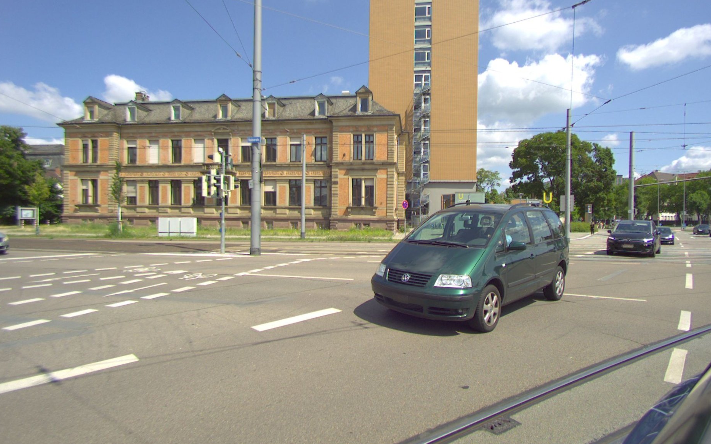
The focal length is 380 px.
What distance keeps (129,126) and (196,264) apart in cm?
3602

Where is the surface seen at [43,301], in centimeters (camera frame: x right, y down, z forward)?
(-569, 139, 699)

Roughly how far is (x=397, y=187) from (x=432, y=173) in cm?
2202

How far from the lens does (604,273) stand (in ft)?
34.1

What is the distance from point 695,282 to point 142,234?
1281 inches

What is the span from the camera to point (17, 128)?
251 ft

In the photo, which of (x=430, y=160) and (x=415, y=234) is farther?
(x=430, y=160)

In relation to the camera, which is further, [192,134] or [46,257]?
[192,134]

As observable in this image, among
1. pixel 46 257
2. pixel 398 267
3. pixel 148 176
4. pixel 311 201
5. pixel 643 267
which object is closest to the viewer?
pixel 398 267

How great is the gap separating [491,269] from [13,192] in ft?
185

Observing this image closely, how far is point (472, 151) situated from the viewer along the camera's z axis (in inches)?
2426

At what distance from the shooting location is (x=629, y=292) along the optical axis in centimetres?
794

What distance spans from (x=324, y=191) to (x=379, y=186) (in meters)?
9.97

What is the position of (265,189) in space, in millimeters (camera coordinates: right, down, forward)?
(-9083, -3172, 38715)

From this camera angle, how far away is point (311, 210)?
3772 centimetres

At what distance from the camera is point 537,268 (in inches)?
244

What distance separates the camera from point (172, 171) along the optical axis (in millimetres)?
39974

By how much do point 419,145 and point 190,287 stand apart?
55956mm

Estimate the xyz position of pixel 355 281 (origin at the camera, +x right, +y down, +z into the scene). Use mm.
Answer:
(5, 1307, 8654)

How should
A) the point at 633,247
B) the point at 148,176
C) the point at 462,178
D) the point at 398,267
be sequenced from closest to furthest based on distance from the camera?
the point at 398,267 < the point at 633,247 < the point at 148,176 < the point at 462,178

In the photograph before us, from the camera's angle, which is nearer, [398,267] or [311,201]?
[398,267]

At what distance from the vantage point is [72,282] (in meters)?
9.01

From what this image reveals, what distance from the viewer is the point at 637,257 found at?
1613 cm
